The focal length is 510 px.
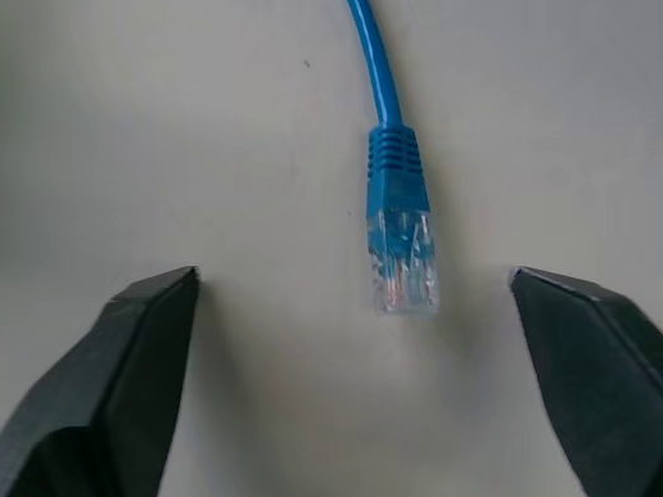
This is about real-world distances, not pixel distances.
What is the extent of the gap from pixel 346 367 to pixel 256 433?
0.021 m

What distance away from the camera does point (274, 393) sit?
9.8cm

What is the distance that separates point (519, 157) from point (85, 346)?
0.093 m

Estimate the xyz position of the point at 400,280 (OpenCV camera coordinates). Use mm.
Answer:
(13, 6, 96)

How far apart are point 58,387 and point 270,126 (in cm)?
6.9

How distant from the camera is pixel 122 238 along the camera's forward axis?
104 mm

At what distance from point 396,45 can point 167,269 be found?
0.232 ft

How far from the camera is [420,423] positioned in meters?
0.099

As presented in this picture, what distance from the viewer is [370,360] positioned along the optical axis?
0.101 meters

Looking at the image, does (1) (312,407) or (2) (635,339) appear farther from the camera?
(1) (312,407)

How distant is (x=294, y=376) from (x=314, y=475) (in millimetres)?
19

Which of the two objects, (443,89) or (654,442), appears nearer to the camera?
(654,442)

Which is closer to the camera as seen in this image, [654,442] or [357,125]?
[654,442]

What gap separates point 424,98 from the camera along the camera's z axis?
11.3 centimetres

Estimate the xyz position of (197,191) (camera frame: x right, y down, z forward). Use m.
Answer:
(-0.028, -0.012, 0.107)

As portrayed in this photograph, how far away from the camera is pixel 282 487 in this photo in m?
0.094

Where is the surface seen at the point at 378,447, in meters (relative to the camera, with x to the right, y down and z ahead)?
(0.009, 0.039, 0.097)

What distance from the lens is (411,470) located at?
3.79 inches

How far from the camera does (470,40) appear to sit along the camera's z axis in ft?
0.384

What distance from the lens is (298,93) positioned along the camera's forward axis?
0.113 metres
